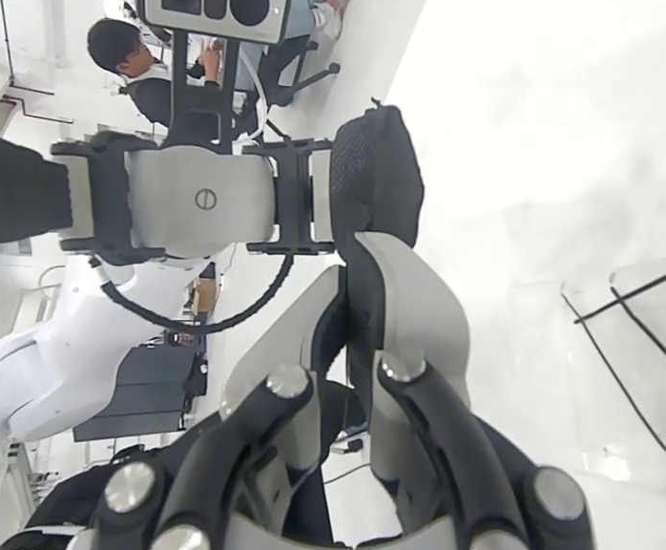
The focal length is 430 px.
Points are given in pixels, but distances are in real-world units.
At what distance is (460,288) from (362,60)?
6.210 ft

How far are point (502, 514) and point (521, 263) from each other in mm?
238

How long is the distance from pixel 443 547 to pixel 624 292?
0.21 meters

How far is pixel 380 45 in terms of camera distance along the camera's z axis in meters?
1.78

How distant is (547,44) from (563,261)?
0.14 meters

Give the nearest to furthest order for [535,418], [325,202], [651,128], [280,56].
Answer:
1. [325,202]
2. [651,128]
3. [535,418]
4. [280,56]

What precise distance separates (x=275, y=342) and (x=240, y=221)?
9.6 centimetres

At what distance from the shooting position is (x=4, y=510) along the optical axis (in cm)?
452.7

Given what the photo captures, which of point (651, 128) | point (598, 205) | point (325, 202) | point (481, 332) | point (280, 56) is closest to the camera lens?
point (325, 202)

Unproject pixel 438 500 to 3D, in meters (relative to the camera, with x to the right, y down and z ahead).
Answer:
(0.018, 0.038, 0.072)

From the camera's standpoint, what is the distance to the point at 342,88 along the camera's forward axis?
2.10 m

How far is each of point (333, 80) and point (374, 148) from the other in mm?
2287

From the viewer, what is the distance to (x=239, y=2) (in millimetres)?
188

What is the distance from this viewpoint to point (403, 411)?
0.269 feet

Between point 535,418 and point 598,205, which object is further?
point 535,418

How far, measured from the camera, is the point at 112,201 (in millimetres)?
166

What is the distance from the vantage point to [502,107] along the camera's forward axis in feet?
0.98

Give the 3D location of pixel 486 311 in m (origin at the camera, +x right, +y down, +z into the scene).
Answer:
(0.110, 0.026, 0.301)

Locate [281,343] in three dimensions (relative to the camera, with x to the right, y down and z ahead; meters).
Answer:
(-0.011, 0.015, 0.099)

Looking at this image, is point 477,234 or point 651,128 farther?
point 477,234

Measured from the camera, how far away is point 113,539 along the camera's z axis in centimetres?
6.6

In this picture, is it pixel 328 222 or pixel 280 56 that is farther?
pixel 280 56

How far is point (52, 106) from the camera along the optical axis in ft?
20.32
